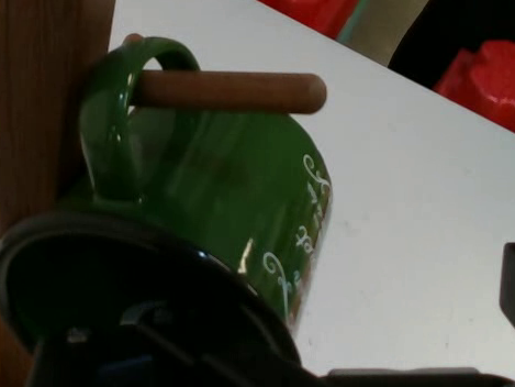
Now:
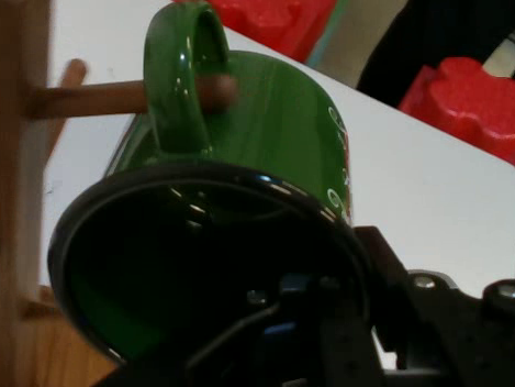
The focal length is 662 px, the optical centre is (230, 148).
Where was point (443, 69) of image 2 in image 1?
[483, 52]
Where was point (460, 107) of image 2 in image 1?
[501, 93]
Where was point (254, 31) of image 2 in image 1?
[286, 6]
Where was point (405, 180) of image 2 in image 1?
[446, 169]
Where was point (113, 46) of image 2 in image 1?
[142, 18]
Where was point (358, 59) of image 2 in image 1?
[385, 40]
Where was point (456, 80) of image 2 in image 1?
[496, 65]
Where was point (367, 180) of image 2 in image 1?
[406, 168]
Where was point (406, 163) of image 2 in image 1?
[447, 150]
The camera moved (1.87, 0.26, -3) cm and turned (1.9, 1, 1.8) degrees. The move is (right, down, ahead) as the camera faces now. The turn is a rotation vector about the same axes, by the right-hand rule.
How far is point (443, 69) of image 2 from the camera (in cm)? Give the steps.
Same point in image 1: (483, 52)
Lens distortion: small
With the camera's turn undone = (483, 52) rotated by (-1.9, -1, -1.8) degrees = (466, 67)
Disparity in x = 466 - 443 = 23 px
Pixels from centre = 466 - 230 = 236 px
Depth = (focal length · move right - pixels from centre · move ahead) / disparity = (662 · 1.87 - 236 · (-3)) / 23 = (1237.94 - (-708)) / 23 = 1945.94 / 23 = 84.6 cm
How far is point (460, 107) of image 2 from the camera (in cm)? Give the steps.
Same point in image 1: (501, 93)
Lens distortion: small
With the camera's turn undone = (501, 93) rotated by (-1.9, -1, -1.8) degrees = (485, 107)
Disparity in x = 485 - 460 = 25 px
Pixels from centre = 485 - 230 = 255 px
Depth = (focal length · move right - pixels from centre · move ahead) / disparity = (662 · 1.87 - 255 · (-3)) / 25 = (1237.94 - (-765)) / 25 = 2002.94 / 25 = 80.1 cm
